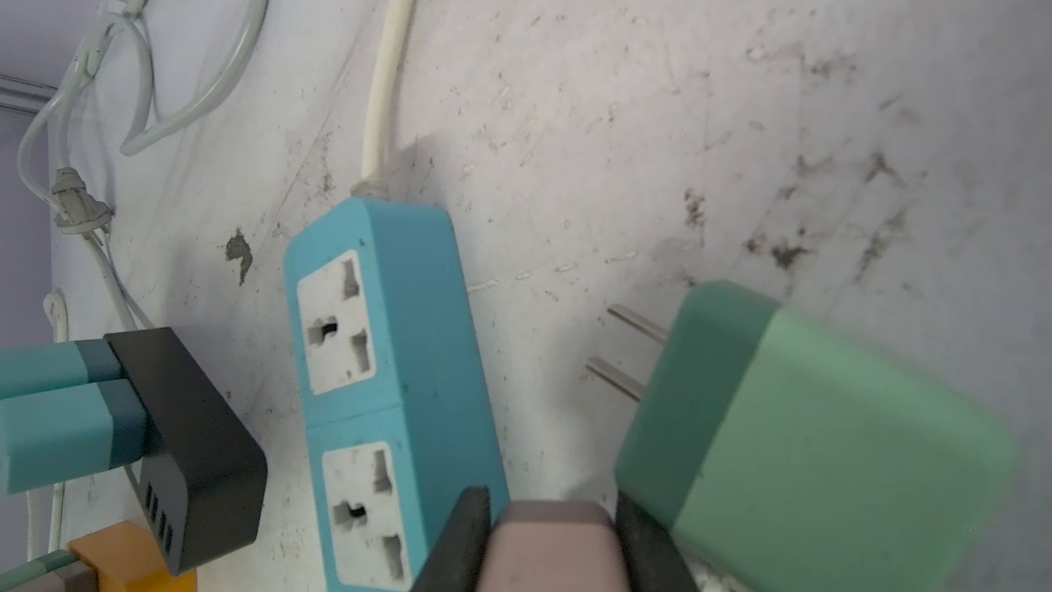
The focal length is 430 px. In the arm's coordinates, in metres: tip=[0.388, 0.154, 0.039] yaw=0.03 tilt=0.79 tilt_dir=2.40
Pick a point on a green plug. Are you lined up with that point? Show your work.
Green plug: at (802, 458)
Going straight down, the gripper lands at: (595, 470)
Gap right in the picture ≈ 0.050 m
Gap up in the picture ≈ 0.021 m
Picture right, in the arm's axes = (cos(yaw), sin(yaw)) = (cos(0.03), sin(0.03)) = (1.000, 0.030)
Picture up, in the arm's axes = (-sin(yaw), cos(yaw)) = (-0.030, 1.000)
Move = gap right × picture right + gap up × picture up = 0.050 × (1.000, 0.030) + 0.021 × (-0.030, 1.000) = (0.049, 0.023) m
New position = tip + move = (0.388, 0.154) + (0.049, 0.023) = (0.437, 0.177) m
Length of the move = √(0.049² + 0.023²) = 0.054 m
Lined up (within 0.02 m)? 0.054 ≥ 0.02, so no
